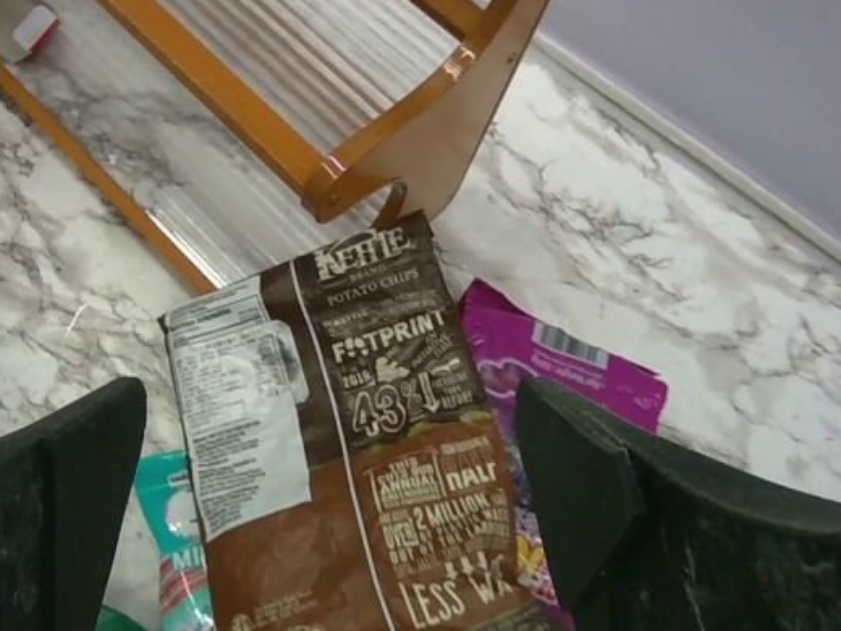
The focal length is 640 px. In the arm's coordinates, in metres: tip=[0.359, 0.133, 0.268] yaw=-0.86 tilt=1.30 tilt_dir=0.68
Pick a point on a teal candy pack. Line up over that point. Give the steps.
Teal candy pack: pixel (164, 476)
Going straight down, the gripper lands at: (297, 497)
Gap right in the picture ≈ -0.075 m
Gap up in the picture ≈ 0.018 m
Picture right, in the arm's axes = (cos(yaw), sin(yaw)) = (cos(-0.86), sin(-0.86)) = (0.652, -0.758)
Picture up, in the arm's axes = (-sin(yaw), cos(yaw)) = (0.758, 0.652)
Move = gap right · picture right + gap up · picture up = -0.075 · (0.652, -0.758) + 0.018 · (0.758, 0.652) = (-0.035, 0.069) m
Target = tip + move = (0.359, 0.133) + (-0.035, 0.069) = (0.324, 0.202) m
Distance to move = √((-0.035)² + 0.069²) = 0.077 m
Lined up before the move (within 0.02 m)? 0.077 ≥ 0.02, so no
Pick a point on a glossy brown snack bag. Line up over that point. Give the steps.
Glossy brown snack bag: pixel (353, 489)
Going straight down, the gripper lands at: (297, 497)
Gap right in the picture ≈ 0.027 m
Gap up in the picture ≈ 0.003 m
Picture right, in the arm's axes = (cos(yaw), sin(yaw)) = (cos(-0.86), sin(-0.86)) = (0.652, -0.758)
Picture up, in the arm's axes = (-sin(yaw), cos(yaw)) = (0.758, 0.652)
Move = gap right · picture right + gap up · picture up = 0.027 · (0.652, -0.758) + 0.003 · (0.758, 0.652) = (0.020, -0.019) m
Target = tip + move = (0.359, 0.133) + (0.020, -0.019) = (0.379, 0.114) m
Distance to move = √(0.020² + (-0.019)²) = 0.028 m
Lined up before the move (within 0.02 m)? 0.028 ≥ 0.02, so no
